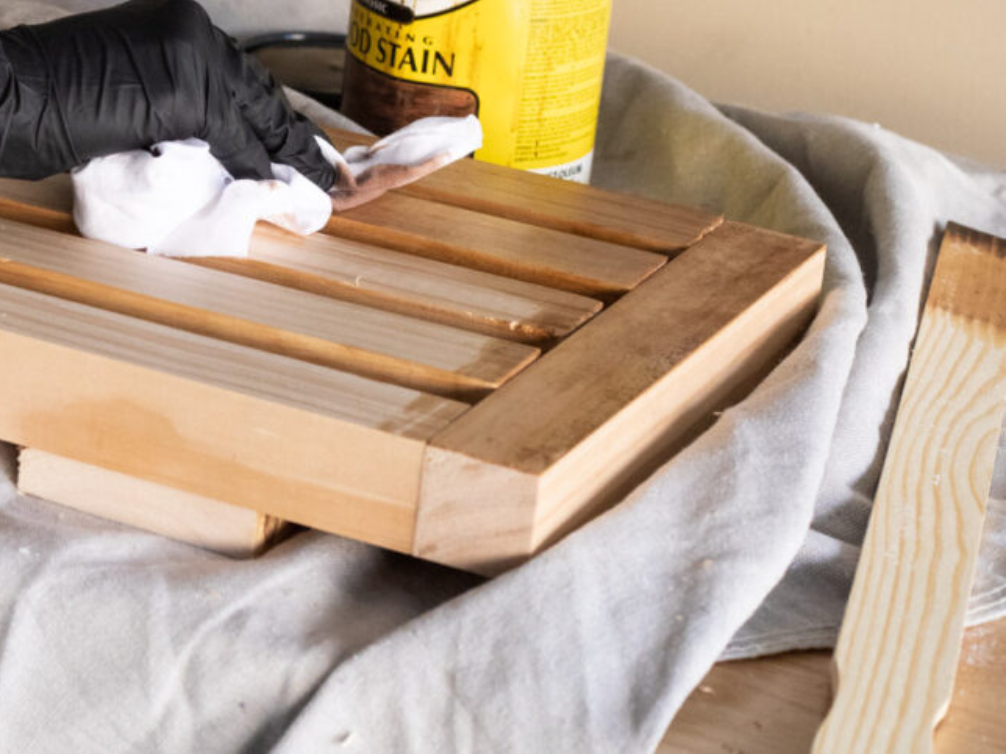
distance from camera to the black nitrile glove at pixel [136, 91]: 0.956 metres
measured depth of the wooden slat at pixel [214, 303]: 0.918 metres
the white rag at pixel [230, 206] distance from the black nitrile glove at pixel [136, 91]: 0.057 metres
pixel [863, 55]/the white rag at pixel [230, 206] farther from lens: Pixel [863, 55]
distance from camera to the wood stain can at pixel [485, 13]: 1.036 metres
pixel [413, 244] distance from lens: 0.993 metres
